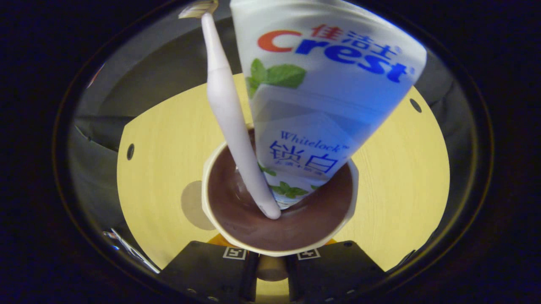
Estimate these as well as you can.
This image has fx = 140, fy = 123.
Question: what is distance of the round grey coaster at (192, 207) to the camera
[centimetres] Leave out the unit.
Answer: 17.7

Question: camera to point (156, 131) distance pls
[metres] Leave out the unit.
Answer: 0.222

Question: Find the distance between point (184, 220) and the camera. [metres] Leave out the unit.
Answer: 0.171

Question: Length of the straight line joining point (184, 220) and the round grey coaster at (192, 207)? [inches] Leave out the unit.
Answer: 1.5

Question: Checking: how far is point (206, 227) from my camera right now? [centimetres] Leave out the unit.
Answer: 16.7

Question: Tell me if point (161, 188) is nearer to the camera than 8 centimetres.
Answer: Nope.

